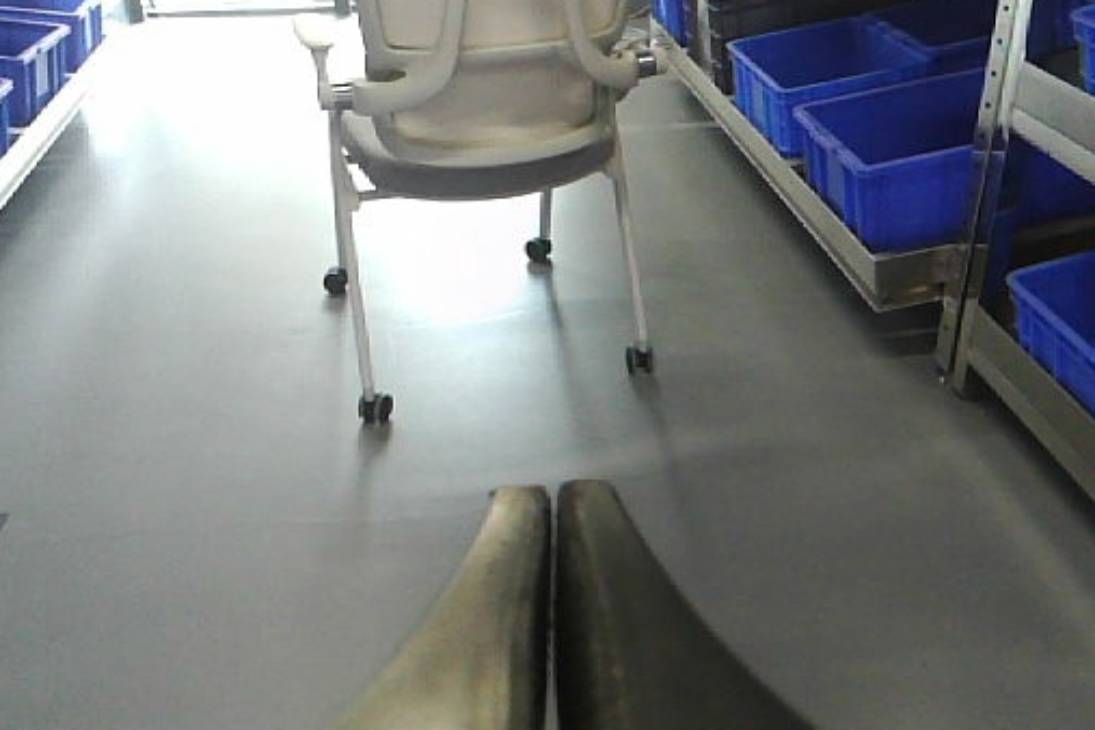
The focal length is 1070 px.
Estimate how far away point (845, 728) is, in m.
1.25
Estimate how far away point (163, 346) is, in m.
2.08
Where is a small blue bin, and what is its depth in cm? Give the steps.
Pixel: (769, 61)
Endpoints: (743, 114), (876, 26)
Apparent size = √((876 − 743)² + (114 − 26)²) = 159 px
Real size ≈ 35.9 cm
Distance from the camera = focal length × real size / apparent size = 1070 × 35.9 / 159 = 241.6 cm
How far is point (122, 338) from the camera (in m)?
2.12
